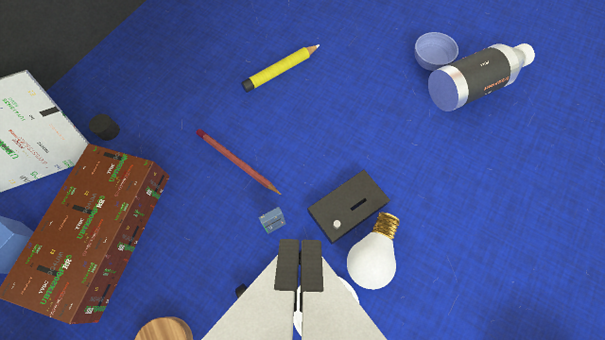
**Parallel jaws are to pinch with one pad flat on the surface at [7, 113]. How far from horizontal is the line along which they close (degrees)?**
23

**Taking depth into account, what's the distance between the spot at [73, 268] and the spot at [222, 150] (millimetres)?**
207

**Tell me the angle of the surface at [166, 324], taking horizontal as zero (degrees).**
1

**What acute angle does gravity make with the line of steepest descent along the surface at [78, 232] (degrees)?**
90

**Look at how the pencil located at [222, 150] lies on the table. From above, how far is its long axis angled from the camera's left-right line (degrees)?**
39

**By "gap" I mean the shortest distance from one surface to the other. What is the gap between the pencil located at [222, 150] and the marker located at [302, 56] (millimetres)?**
84

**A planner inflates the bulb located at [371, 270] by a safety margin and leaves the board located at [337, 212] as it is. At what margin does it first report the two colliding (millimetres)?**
8

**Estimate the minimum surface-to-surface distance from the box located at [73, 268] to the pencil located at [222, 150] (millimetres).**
65

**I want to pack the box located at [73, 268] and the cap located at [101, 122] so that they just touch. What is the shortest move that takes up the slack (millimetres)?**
30

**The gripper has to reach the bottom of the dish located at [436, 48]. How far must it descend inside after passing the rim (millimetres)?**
20

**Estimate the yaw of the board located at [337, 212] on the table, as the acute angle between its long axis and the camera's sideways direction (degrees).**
35

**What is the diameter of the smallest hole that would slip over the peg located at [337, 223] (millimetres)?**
8

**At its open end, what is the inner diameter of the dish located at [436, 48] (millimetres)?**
57

